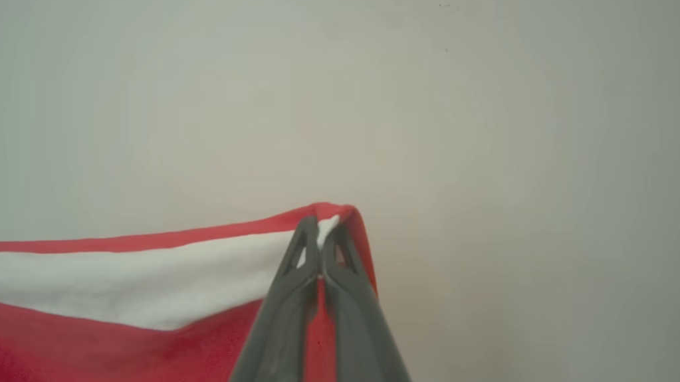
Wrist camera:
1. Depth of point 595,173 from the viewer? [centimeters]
26.4
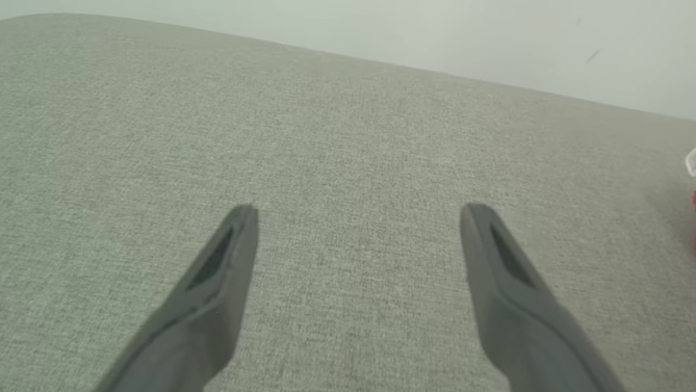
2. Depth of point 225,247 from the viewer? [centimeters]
9.6
